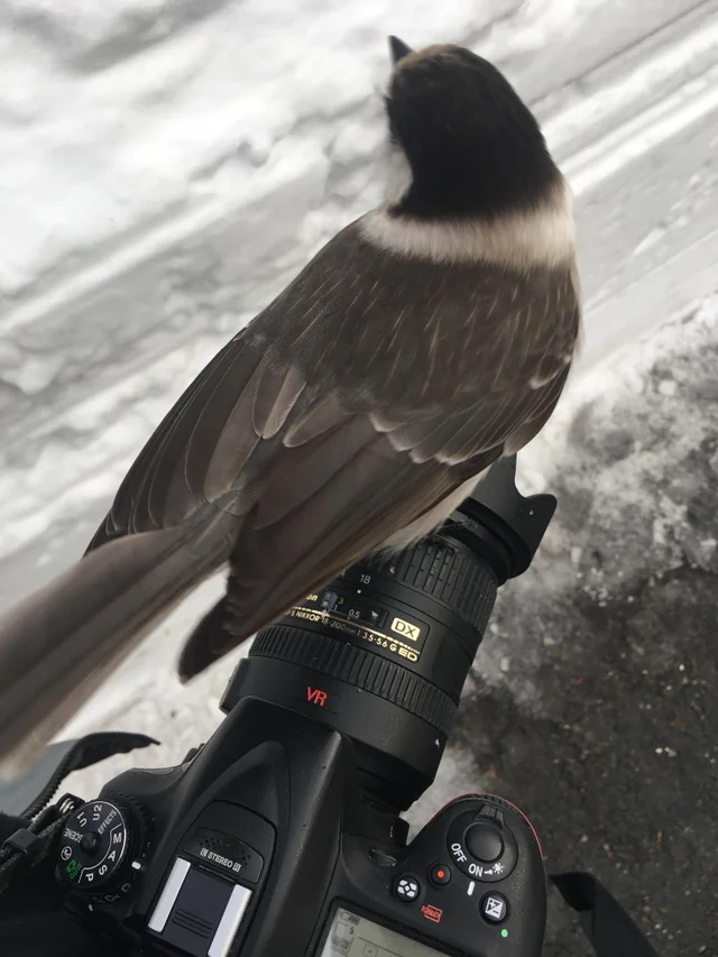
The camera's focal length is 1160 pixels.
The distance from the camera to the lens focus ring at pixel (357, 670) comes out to 0.35m.
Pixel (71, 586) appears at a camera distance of 0.33m.
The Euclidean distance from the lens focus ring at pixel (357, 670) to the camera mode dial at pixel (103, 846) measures 0.09m.
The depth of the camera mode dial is 0.31m.
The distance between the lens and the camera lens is 0.36m.
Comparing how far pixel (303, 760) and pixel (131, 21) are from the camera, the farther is pixel (131, 21).
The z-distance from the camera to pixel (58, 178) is 0.39m.
